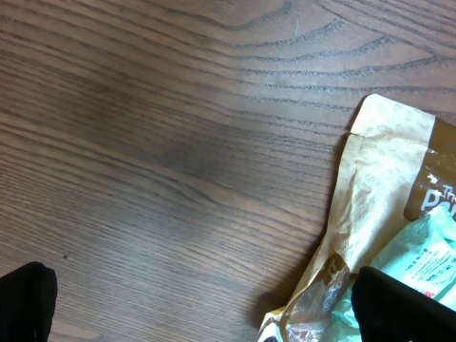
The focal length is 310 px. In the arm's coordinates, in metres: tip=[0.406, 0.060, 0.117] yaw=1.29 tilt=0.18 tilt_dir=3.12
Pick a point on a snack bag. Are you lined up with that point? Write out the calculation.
Snack bag: pixel (419, 166)
Going straight down, the gripper lands at: (206, 171)
Gap right in the picture ≈ 0.131 m
Gap up in the picture ≈ 0.012 m
Picture right, in the arm's axes = (cos(yaw), sin(yaw)) = (cos(1.29), sin(1.29)) = (0.277, 0.961)
Picture up, in the arm's axes = (-sin(yaw), cos(yaw)) = (-0.961, 0.277)
Move = gap right × picture right + gap up × picture up = 0.131 × (0.277, 0.961) + 0.012 × (-0.961, 0.277) = (0.025, 0.129) m
New position = tip + move = (0.406, 0.060) + (0.025, 0.129) = (0.431, 0.189) m
Length of the move = √(0.025² + 0.129²) = 0.131 m
Lined up (within 0.02 m)? 0.131 ≥ 0.02, so no
